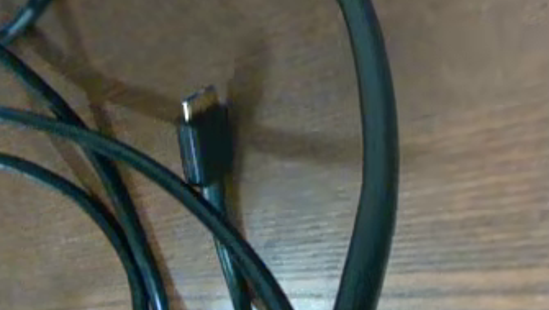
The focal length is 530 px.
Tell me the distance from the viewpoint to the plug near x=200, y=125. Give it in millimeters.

156 millimetres

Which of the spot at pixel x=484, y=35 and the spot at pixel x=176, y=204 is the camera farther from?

the spot at pixel x=176, y=204

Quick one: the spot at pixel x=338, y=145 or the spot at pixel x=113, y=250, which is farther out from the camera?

the spot at pixel x=113, y=250

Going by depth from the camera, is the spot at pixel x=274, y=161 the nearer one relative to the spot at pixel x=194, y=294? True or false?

true

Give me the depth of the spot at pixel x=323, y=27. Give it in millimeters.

139 millimetres

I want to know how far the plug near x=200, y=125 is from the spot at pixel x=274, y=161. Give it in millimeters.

23 millimetres

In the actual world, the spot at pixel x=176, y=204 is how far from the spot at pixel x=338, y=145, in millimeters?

67 millimetres

